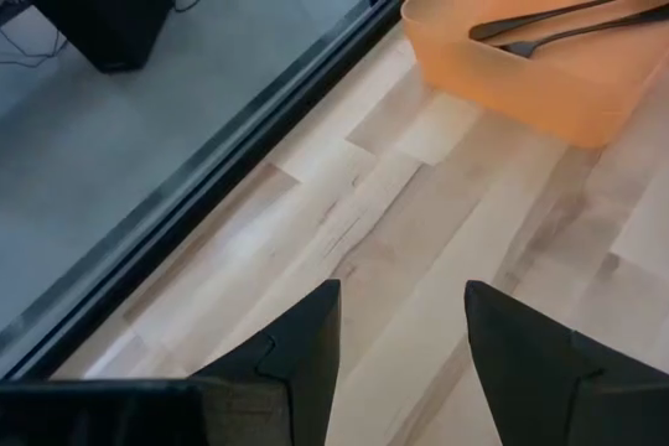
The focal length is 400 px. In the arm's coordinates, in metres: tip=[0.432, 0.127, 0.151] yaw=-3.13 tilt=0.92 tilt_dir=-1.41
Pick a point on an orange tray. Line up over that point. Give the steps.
Orange tray: pixel (571, 91)
Spot straight below the gripper: (437, 394)
Offset right in the image ≈ 0.106 m
Offset up in the image ≈ 0.169 m
Image right, in the arm's axes = (cos(yaw), sin(yaw)) = (cos(-3.13), sin(-3.13)) = (-1.000, -0.012)
Image up, in the arm's axes = (-sin(yaw), cos(yaw)) = (0.012, -1.000)
Move = offset right * image right + offset up * image up = 0.106 * (-1.000, -0.012) + 0.169 * (0.012, -1.000) = (-0.104, -0.170) m
Goal = tip + move = (0.432, 0.127) + (-0.104, -0.170) = (0.328, -0.043) m
Length of the move = sqrt((-0.104)^2 + (-0.170)^2) = 0.199 m
Lined up already (within 0.02 m)? 0.199 >= 0.02, so no
